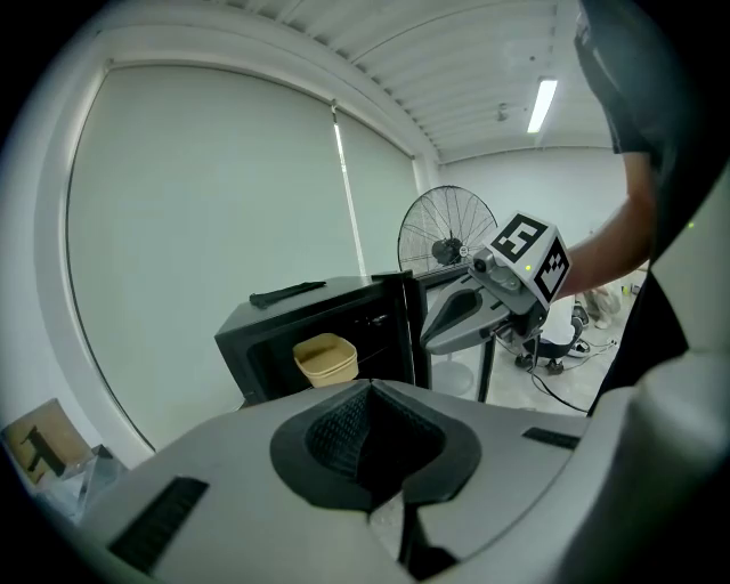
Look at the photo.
i need the depth for point (274, 262)
Reply in plain English.
0.960 m from the camera.
i need the depth for point (319, 242)
Reply in plain English.
1.210 m from the camera.
i need the depth for point (457, 270)
Reply in plain English.
0.388 m from the camera.
i need the depth for point (342, 347)
Reply in plain English.
0.401 m from the camera.
i need the depth for point (322, 186)
Reply in plain English.
1.199 m from the camera.
i need the depth for point (300, 251)
Reply in plain English.
1.093 m from the camera.
From this vantage point, how far off is point (452, 308)? Reply in plain English.
Roughly 0.218 m from the viewpoint.
